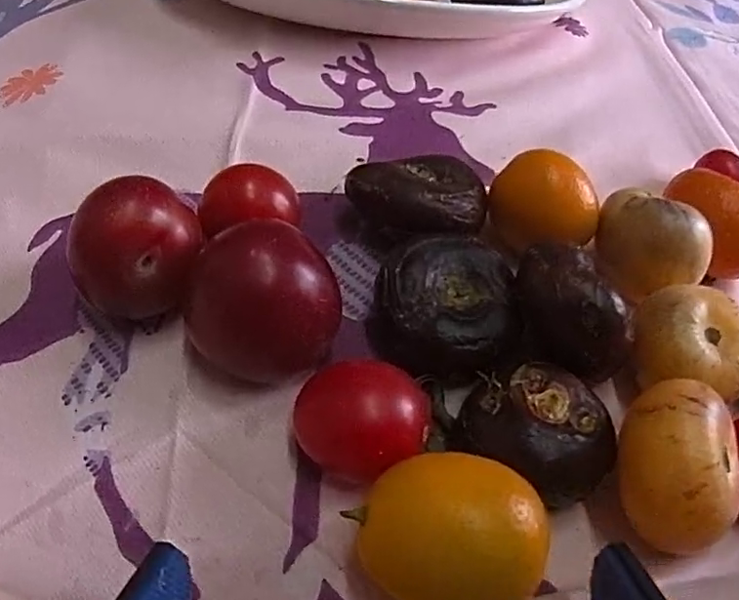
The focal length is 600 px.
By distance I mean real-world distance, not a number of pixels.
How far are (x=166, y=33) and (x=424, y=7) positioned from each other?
0.409 ft

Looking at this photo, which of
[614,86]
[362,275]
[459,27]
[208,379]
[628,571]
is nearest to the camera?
[628,571]

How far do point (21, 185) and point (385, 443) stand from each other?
166 mm

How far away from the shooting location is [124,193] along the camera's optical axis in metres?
0.145

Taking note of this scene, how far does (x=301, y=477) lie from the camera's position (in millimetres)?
141

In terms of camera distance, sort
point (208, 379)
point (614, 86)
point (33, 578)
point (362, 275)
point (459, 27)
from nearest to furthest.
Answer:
point (33, 578) < point (208, 379) < point (362, 275) < point (459, 27) < point (614, 86)

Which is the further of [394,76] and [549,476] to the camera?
[394,76]

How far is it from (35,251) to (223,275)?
8.6cm

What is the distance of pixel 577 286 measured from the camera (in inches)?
5.78

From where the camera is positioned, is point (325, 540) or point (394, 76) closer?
point (325, 540)

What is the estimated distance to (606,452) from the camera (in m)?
0.135

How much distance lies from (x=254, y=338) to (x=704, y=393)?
0.110 meters

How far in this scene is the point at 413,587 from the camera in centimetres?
11.1

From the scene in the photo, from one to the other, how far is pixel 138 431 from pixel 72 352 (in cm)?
3.4

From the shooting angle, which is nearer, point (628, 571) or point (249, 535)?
point (628, 571)

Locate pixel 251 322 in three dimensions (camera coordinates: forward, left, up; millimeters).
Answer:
(138, 27, -5)

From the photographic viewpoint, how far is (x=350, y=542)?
0.133 metres

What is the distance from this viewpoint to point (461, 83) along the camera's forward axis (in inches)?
10.48

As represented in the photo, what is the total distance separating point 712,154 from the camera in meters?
0.228

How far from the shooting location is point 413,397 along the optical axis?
0.442ft

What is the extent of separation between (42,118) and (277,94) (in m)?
0.100

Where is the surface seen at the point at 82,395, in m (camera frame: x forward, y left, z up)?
(0.148, 0.078, -0.023)

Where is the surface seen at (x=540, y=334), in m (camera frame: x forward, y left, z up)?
(0.151, -0.044, -0.008)
